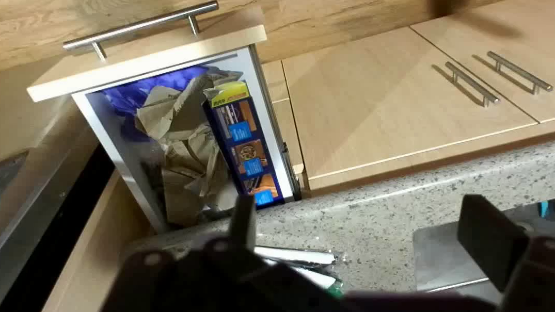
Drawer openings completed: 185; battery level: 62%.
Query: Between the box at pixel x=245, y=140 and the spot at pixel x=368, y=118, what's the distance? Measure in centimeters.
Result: 31.1
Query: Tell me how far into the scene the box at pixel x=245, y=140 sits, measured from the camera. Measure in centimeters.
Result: 60.4
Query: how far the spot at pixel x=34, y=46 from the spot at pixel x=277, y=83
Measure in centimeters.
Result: 80.2
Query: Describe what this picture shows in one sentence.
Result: A robot's camera view, tilted sideways, shows an open drawer holding crumpled brown paper, a blue plastic bag and a dark blue and yellow box, beside light wood cabinets and a speckled grey countertop.
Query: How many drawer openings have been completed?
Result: 185 drawer openings
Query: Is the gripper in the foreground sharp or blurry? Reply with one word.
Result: Blurry
